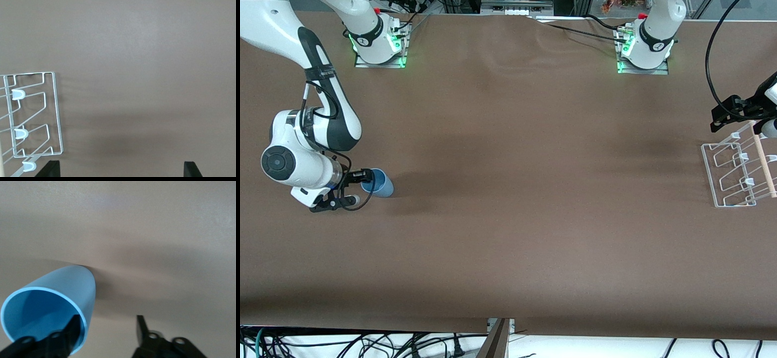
Question: If I'm looking through this camera, how far away is pixel (47, 116)? I need it in cm. Just the number.
Answer: 59.2

Question: Quick one: depth of the rack at (35, 115)? I need it in cm. Just the number.
Answer: 59.5

Question: Where along the depth axis is pixel (38, 19), counting from the camera? I need it in cm. Just the number.
Answer: 55.9

Question: Quick check: how far is the rack at (35, 115) from pixel (47, 116)? I need it in cm. Just the number.
Answer: 3.4

Question: What's the depth of pixel (130, 121) in this frame? I need it in cm. Just the number.
Answer: 57.6

Question: how far away is pixel (217, 2) from the camera in this shot
I need it in cm. Just the number.
Answer: 51.8

Question: From this vantage point, how far off is pixel (130, 39)? I need it in cm. Just the number.
Answer: 54.8

